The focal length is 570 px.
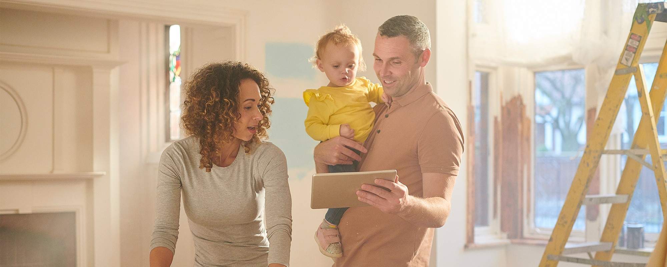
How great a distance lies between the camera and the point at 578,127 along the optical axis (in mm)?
4055

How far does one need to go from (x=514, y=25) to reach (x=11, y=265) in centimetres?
439

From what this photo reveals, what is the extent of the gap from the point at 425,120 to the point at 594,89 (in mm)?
2518

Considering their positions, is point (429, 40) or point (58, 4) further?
point (58, 4)

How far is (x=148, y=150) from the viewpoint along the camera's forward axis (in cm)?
540

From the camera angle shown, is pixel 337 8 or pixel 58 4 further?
pixel 337 8

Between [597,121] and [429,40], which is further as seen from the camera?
[597,121]

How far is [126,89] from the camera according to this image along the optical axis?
5.29 m

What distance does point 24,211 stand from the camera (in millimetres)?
4566

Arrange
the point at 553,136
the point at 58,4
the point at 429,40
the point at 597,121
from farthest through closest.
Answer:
the point at 553,136
the point at 58,4
the point at 597,121
the point at 429,40

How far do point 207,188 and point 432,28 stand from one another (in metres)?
2.37

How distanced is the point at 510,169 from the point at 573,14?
47.4 inches

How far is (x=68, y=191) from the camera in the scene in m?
4.73

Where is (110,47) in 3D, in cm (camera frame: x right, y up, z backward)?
(-194, 75, -498)

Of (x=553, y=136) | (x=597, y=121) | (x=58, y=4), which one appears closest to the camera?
(x=597, y=121)

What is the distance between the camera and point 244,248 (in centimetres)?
194

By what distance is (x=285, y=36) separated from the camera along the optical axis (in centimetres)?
421

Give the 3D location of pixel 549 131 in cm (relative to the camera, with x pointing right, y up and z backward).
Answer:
(160, 2, -423)

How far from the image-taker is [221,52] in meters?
4.17

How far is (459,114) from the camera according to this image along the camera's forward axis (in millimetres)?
3988

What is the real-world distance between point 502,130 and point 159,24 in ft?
11.3

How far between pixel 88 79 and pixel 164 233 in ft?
11.3

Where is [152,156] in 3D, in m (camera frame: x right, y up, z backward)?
(-1.70, -0.22, -5.39)
